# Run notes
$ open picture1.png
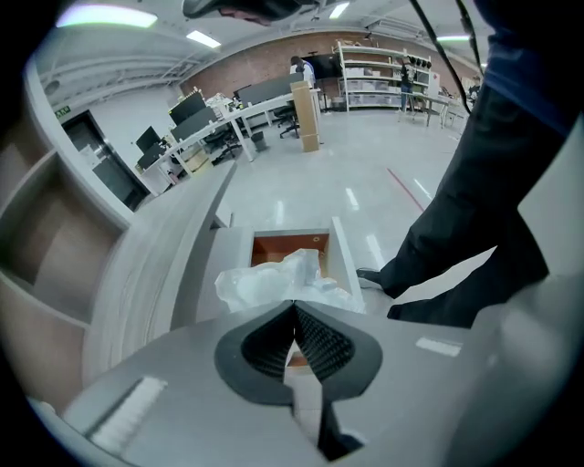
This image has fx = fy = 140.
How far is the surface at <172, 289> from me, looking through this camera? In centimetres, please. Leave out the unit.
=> 8.2
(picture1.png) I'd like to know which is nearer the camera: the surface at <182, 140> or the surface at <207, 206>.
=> surface at <207, 206>
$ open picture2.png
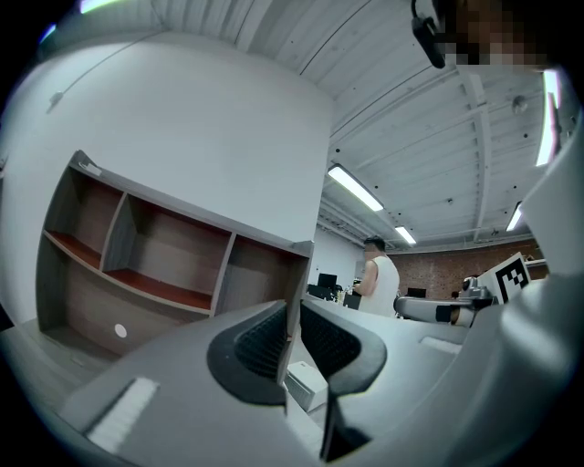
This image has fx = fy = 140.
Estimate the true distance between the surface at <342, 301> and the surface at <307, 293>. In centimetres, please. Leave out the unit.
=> 115.8
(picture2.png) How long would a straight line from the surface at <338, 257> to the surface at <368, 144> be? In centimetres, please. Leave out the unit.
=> 351.6
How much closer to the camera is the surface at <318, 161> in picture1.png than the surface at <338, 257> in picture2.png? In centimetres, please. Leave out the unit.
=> 282.1
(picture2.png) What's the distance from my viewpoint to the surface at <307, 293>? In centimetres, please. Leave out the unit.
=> 337.1
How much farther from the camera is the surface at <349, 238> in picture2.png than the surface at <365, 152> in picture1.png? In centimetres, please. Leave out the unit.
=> 282.0
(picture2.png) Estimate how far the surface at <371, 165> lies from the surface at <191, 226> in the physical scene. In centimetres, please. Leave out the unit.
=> 228.0
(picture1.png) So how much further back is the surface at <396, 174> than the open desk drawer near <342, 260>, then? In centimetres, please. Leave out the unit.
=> 96.6
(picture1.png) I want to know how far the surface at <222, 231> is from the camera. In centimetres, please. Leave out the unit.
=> 21.6
